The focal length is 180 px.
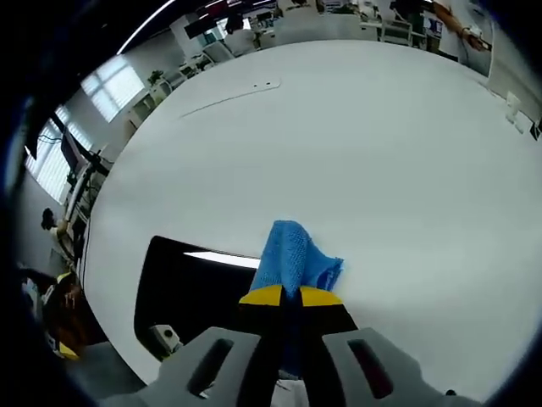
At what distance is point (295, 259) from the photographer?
10.9 cm

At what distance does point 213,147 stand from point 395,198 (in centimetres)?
26.4

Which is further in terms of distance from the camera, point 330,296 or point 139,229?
point 139,229

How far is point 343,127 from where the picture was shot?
212 millimetres

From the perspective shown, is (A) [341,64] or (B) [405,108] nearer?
(B) [405,108]

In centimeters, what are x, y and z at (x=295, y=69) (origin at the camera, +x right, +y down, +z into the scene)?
(4.4, -36.7, 37.2)

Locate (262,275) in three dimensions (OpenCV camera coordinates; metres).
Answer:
(-0.011, 0.046, 0.114)

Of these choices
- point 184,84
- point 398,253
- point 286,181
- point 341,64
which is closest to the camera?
point 398,253

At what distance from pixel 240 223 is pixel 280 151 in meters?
0.103

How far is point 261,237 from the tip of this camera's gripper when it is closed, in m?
0.053

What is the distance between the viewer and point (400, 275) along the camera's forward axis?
0.374 feet

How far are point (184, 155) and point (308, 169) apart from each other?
232 mm

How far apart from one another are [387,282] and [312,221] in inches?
3.38

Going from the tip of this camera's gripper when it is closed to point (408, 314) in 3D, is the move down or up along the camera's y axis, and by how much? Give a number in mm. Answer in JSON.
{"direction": "down", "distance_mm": 31}

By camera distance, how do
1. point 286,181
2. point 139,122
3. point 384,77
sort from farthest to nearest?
point 139,122 → point 384,77 → point 286,181

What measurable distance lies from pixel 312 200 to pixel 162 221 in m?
0.206

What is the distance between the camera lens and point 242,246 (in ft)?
0.536

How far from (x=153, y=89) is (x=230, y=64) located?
10.311ft

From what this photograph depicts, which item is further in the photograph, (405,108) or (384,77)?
(384,77)

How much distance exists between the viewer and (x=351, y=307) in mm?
114

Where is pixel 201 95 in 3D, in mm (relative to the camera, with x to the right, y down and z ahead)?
(-257, -364, 461)

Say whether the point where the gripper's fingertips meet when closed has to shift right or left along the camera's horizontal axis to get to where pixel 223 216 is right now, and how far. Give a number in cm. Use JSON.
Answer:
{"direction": "left", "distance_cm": 7.2}

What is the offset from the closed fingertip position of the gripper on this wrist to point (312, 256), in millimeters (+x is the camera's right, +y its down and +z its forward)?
(11, -21, -10)

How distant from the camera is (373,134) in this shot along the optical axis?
0.194 m

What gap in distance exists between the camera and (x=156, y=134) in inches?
16.32

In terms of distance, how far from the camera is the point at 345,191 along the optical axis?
166mm

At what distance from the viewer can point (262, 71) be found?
1.374 feet
